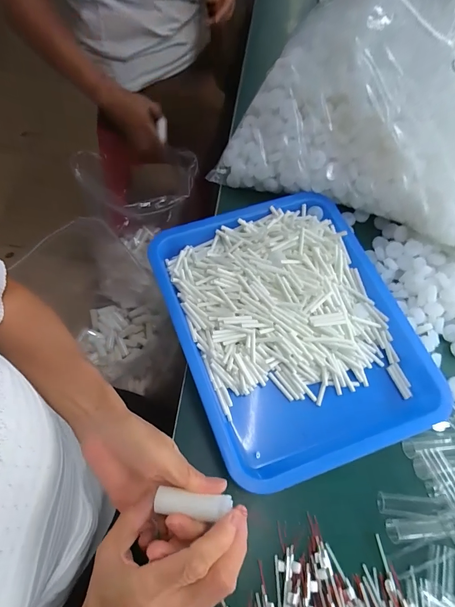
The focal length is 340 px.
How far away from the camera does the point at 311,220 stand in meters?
0.485

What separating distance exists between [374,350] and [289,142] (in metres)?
0.286

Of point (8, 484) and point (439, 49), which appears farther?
point (439, 49)

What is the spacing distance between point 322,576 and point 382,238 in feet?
1.380

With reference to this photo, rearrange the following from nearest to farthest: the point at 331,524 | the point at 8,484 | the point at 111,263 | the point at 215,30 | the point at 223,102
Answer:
1. the point at 8,484
2. the point at 331,524
3. the point at 215,30
4. the point at 223,102
5. the point at 111,263

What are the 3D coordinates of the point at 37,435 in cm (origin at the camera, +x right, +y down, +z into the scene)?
(-15.2, 10.7, 24.6)

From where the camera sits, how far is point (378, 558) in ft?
1.047

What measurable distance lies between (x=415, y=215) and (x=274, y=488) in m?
0.378

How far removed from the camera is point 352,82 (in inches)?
17.38

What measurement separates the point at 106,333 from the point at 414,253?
781 millimetres

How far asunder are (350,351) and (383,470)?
0.439 feet

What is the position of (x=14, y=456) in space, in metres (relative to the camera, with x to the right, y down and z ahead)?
(-0.157, 0.113, 0.222)

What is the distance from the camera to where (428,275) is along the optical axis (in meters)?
0.458

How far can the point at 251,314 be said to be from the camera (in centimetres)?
40.1

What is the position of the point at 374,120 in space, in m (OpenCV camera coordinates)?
(0.167, -0.205, 0.447)

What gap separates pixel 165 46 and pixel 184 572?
95.5 cm

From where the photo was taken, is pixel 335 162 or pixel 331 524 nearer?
pixel 331 524

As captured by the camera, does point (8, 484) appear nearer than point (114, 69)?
Yes

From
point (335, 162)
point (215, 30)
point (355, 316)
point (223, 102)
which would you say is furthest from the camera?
point (223, 102)

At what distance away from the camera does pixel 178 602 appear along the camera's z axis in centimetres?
19.5

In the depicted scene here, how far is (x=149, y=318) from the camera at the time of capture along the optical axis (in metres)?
0.988

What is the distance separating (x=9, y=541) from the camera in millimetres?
207

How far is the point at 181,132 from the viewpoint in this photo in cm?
100.4
